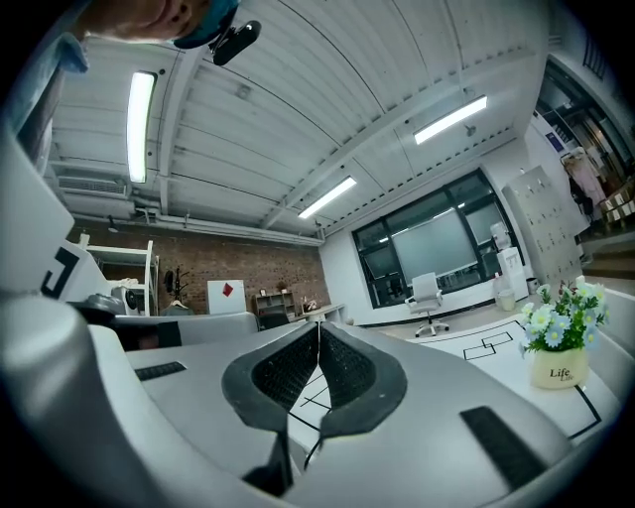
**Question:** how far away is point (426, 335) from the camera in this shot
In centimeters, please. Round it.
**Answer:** 185

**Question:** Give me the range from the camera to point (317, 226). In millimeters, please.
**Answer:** 3182

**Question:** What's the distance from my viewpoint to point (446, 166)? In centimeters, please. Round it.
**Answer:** 229

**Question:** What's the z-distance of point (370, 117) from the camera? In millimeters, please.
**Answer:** 1431

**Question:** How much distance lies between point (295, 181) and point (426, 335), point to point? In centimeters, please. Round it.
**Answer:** 318

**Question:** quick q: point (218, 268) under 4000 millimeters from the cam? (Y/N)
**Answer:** Y.

